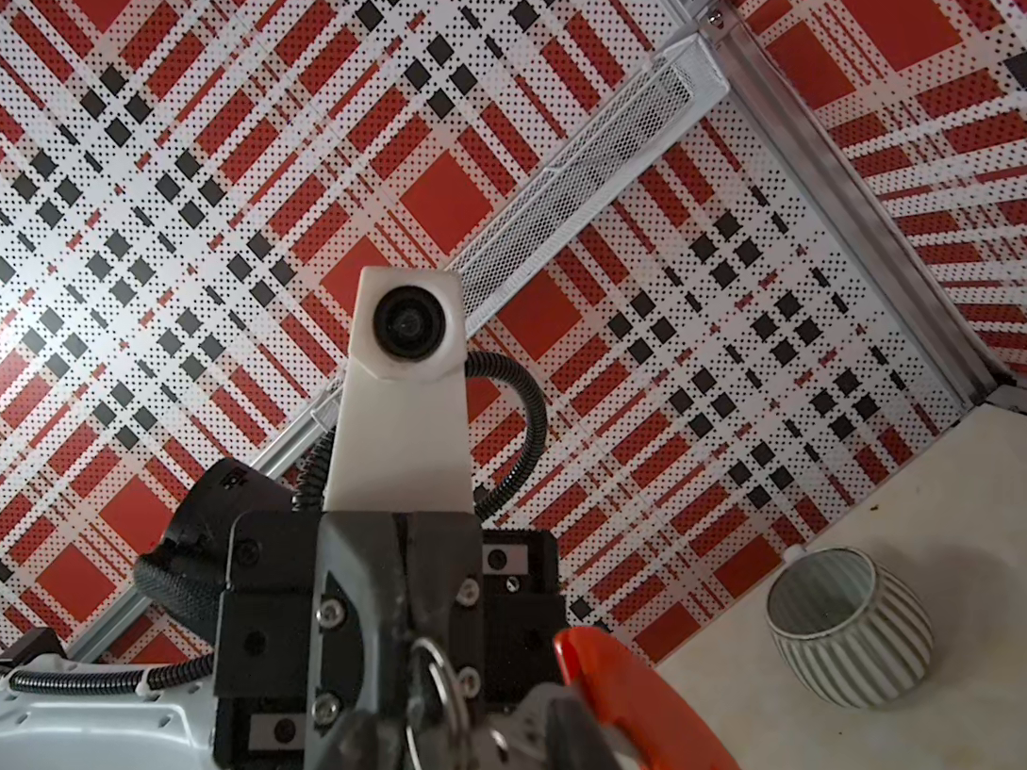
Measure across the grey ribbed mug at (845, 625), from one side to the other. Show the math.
Actual size ≈ 9.5 cm
Edges: (800, 679), (890, 574)
Apparent size = √((890 - 800)² + (679 - 574)²) = 138 px
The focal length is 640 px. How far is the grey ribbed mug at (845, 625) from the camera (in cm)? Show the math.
Depth = focal length · actual size / apparent size = 640 · 9.5 / 138 = 44.1 cm
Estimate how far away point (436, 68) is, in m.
0.627
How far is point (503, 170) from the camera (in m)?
0.642
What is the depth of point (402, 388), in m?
0.196
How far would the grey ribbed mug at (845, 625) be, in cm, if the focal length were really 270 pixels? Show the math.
Depth = focal length · actual size / apparent size = 270 · 9.5 / 138 = 18.6 cm
